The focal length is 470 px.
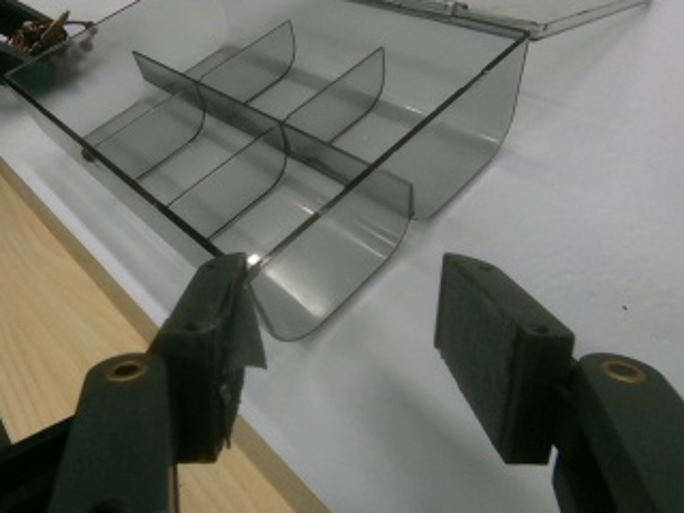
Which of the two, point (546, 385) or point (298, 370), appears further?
point (298, 370)

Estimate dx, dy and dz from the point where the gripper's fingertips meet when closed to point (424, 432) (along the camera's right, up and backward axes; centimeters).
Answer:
(2.3, -3.9, -1.4)

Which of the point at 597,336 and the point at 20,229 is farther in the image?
the point at 20,229

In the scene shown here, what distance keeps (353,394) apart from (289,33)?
0.588 ft

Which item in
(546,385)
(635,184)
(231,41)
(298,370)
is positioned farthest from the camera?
(231,41)

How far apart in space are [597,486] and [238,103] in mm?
172

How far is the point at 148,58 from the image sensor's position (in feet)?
0.735

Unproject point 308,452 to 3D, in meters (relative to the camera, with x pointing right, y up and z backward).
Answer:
(-0.009, -0.053, -0.126)

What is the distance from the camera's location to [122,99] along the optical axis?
24.0cm

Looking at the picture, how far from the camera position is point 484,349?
8.3cm

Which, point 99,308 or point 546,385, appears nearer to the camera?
point 546,385

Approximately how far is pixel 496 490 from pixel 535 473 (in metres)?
0.011

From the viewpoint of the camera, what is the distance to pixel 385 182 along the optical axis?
132 mm

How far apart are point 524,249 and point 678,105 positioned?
0.314 feet

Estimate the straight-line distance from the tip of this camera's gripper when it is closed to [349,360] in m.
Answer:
0.037

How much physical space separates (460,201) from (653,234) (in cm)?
6.0

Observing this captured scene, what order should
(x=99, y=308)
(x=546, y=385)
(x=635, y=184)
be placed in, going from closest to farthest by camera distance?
(x=546, y=385) → (x=635, y=184) → (x=99, y=308)

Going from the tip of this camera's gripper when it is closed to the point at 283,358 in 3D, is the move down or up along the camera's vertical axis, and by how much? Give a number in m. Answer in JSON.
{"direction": "down", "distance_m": 0.023}

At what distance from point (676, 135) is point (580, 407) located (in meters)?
0.160

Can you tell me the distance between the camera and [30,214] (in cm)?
23.6

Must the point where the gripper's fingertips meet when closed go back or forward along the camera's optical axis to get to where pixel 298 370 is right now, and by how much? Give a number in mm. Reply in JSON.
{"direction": "forward", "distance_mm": 28}

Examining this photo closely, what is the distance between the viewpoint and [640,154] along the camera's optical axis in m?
0.179

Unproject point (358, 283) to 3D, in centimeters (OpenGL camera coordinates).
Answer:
(0.5, -0.9, -15.3)

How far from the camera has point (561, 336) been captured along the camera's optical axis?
2.78 inches

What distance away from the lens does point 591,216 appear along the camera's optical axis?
0.164m

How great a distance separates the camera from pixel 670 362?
0.132 meters

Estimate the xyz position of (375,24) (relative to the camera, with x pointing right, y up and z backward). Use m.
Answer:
(0.013, 0.096, -0.194)
